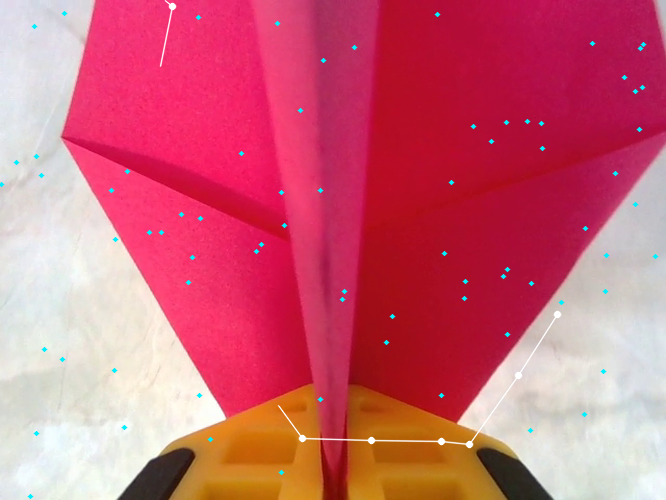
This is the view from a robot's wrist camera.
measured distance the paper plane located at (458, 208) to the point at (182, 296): 6.0 centimeters
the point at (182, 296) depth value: 8.8 centimeters
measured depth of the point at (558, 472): 11.3 centimeters
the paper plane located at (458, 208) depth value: 7.9 centimeters
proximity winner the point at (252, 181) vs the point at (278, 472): the point at (278, 472)
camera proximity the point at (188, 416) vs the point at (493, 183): the point at (493, 183)
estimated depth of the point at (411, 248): 8.1 centimeters
